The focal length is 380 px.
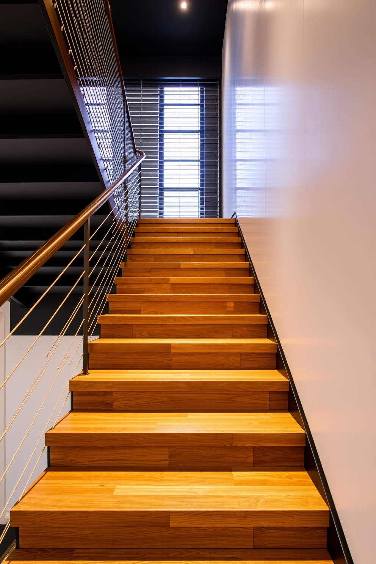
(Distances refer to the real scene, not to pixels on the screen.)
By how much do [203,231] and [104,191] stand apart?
5.16 ft

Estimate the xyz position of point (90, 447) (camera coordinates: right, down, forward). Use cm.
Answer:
(-37, 62, 145)

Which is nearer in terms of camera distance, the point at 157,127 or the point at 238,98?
the point at 238,98

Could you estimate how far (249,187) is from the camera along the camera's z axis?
2912mm

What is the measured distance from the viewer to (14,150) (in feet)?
7.68

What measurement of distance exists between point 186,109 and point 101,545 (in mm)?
5384

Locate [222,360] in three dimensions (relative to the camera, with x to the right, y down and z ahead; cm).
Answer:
(17, 40, 196)

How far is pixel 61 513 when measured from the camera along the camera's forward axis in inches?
45.9

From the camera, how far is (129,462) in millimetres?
1438

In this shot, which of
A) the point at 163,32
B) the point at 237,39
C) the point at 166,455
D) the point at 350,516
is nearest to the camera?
the point at 350,516

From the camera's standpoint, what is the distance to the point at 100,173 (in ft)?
8.01

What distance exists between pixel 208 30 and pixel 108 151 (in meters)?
3.33

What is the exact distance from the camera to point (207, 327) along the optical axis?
2.20 m

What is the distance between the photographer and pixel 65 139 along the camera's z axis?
2193 mm

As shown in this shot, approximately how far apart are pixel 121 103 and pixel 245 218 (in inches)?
55.6

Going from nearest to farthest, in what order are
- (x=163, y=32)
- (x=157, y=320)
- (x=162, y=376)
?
(x=162, y=376), (x=157, y=320), (x=163, y=32)

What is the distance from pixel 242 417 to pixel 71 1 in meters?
2.39

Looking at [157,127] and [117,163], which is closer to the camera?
[117,163]

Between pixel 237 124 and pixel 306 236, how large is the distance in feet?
8.06

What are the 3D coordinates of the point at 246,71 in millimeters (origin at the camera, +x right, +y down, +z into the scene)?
(457, -1641, 2998)

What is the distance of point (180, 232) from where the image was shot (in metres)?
3.54

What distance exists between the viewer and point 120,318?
2252mm

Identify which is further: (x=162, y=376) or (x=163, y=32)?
(x=163, y=32)
